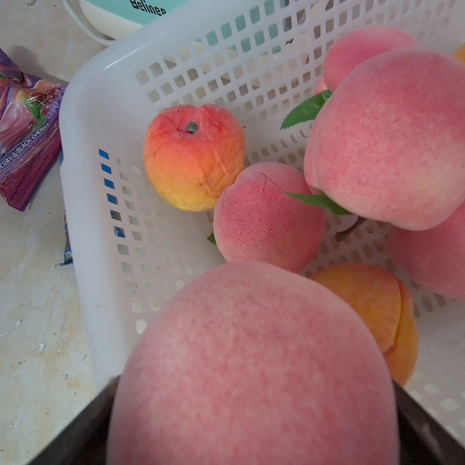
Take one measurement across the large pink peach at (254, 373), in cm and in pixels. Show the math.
Physical size ≈ 6.9 cm
Edge pixels: (123, 373), (389, 373)
Size in the image = 389 − 123 = 266 px
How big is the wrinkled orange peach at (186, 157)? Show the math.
Physical size ≈ 6.7 cm
Edge pixels: (144, 157), (244, 157)
Size in the image = 244 − 144 = 100 px
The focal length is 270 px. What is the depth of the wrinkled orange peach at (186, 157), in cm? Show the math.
Depth = focal length × physical size ÷ size in the image = 270 × 6.7 ÷ 100 = 18.1 cm
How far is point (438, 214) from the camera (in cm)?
12.3
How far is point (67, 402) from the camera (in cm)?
22.8
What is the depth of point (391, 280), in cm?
15.9
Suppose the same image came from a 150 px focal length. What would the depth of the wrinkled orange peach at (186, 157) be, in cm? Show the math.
Depth = focal length × physical size ÷ size in the image = 150 × 6.7 ÷ 100 = 10.1 cm
